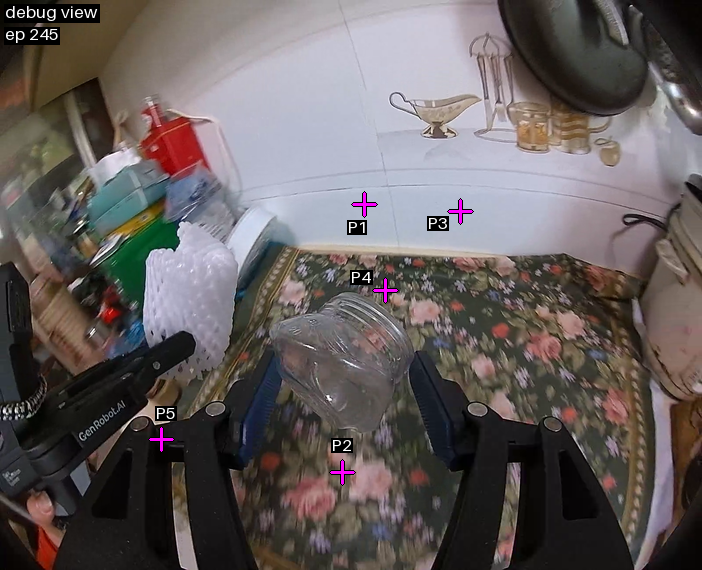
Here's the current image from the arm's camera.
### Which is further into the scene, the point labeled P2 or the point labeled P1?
The point labeled P1

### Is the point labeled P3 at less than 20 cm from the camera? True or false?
False

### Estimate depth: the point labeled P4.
47.4 cm

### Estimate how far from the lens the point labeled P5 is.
6.1 cm

